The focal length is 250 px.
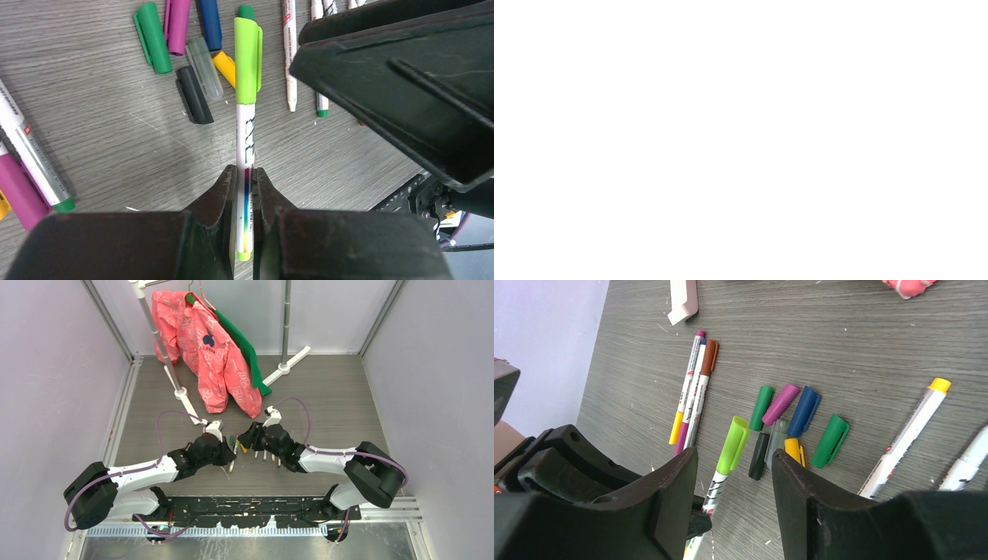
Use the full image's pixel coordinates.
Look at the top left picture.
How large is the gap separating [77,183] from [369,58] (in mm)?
168

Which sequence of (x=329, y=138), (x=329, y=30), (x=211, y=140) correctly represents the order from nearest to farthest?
(x=329, y=30) → (x=211, y=140) → (x=329, y=138)

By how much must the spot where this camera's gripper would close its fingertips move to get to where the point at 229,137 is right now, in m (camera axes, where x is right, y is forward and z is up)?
(-0.011, 0.049, 0.021)

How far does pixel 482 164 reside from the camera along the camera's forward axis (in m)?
0.088

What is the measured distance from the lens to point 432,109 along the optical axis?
94 mm

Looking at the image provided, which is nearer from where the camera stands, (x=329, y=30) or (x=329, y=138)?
(x=329, y=30)

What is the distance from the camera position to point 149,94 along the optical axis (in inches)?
6.52

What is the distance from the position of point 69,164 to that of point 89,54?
6.6 cm

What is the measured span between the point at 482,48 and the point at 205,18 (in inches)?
5.83

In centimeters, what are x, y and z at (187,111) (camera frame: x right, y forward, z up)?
(-4.2, 17.9, 2.1)

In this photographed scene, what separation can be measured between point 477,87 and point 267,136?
14.4 cm

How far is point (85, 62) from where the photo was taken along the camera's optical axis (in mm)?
147

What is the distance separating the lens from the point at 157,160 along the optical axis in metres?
0.172

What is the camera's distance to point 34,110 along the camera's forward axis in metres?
0.137

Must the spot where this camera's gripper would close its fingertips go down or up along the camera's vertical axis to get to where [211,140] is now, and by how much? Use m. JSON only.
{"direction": "up", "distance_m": 0.019}

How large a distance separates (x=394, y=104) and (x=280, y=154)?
5.23 inches

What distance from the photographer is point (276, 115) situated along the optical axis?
21.8cm

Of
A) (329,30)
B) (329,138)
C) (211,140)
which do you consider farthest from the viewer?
(329,138)

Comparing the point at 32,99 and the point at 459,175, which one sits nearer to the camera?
the point at 459,175

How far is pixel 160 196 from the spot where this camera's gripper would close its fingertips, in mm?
67

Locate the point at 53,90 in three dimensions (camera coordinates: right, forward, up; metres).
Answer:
(-0.109, 0.141, 0.029)

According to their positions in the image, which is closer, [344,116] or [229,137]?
[229,137]

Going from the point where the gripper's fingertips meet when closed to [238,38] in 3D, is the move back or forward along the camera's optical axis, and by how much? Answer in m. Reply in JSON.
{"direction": "back", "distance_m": 0.028}

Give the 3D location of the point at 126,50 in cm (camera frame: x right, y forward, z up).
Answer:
(-7.5, 15.6, 5.7)

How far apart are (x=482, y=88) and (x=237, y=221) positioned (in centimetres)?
12.7

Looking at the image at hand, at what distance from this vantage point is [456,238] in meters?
0.416

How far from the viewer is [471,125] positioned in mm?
92
